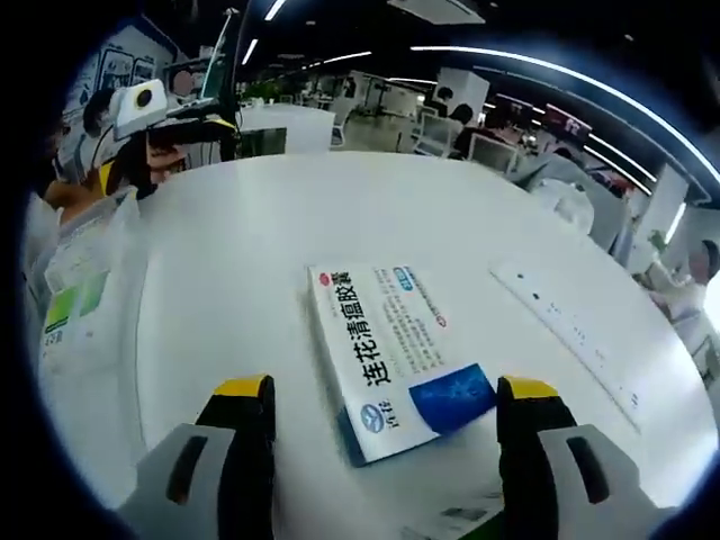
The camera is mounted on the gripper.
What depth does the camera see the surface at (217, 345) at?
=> About 12.5 centimetres
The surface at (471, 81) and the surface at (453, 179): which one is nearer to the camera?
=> The surface at (453, 179)
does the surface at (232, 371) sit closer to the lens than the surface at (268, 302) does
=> Yes
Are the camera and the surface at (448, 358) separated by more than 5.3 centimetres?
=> Yes
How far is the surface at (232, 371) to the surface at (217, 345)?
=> About 2.3 centimetres
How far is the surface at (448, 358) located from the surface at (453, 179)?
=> About 50.9 centimetres
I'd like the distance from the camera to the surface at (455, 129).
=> About 211.7 centimetres
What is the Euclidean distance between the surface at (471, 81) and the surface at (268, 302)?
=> About 501.7 centimetres
